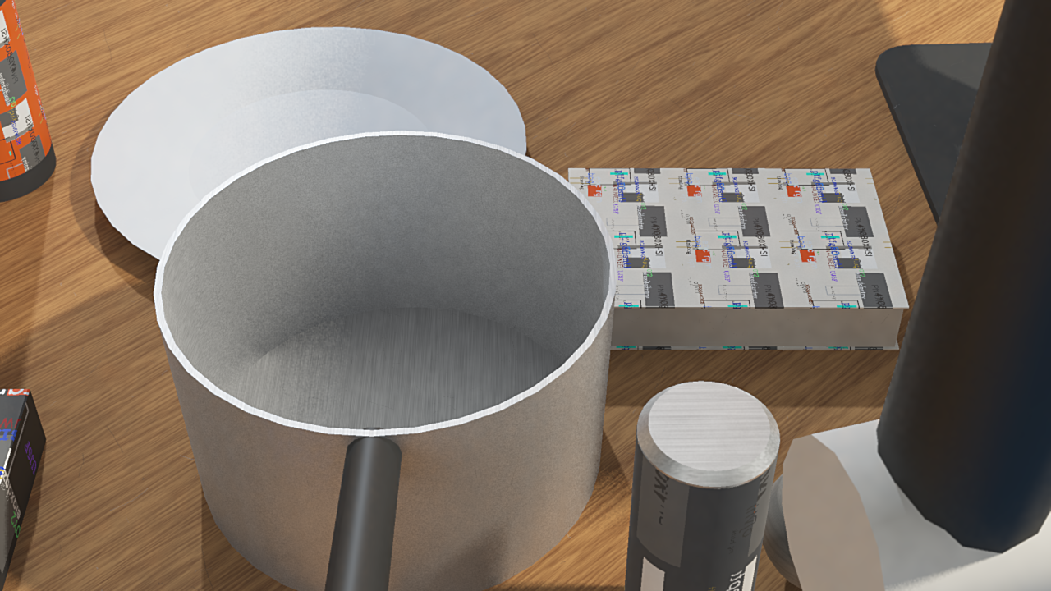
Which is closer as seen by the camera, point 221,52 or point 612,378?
point 612,378

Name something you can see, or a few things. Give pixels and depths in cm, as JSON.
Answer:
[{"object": "book", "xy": [747, 258], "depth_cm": 77.0}]

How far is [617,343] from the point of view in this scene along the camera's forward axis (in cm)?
76.2

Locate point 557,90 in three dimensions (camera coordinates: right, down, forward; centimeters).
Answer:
(2.0, -13.2, 93.9)

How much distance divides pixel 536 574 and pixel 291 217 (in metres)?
0.212

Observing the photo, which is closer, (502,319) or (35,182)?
(502,319)

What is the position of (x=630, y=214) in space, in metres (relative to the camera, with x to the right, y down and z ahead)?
(0.057, -0.044, 0.797)

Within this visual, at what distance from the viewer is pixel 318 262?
74.5cm

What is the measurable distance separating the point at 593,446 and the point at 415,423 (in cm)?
10.2

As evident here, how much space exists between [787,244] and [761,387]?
85 mm

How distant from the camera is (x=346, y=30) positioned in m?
0.961

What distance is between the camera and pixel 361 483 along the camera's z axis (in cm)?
53.8

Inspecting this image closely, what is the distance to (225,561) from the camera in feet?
2.167

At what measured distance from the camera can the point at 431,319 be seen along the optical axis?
0.773 meters

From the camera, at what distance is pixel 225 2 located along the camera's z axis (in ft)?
3.342

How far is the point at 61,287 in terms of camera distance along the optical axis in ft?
2.618

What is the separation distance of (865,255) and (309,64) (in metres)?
0.384

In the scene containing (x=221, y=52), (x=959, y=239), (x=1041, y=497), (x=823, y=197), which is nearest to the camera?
(x=959, y=239)
